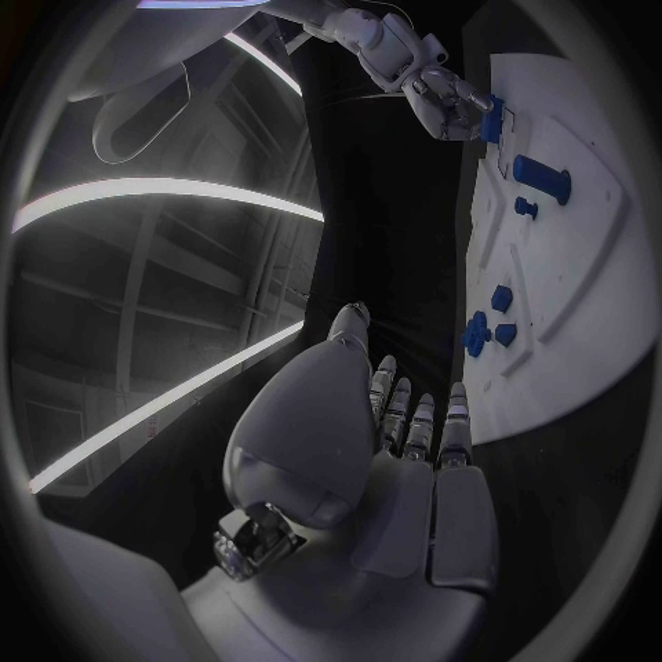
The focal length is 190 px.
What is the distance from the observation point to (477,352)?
0.20 m
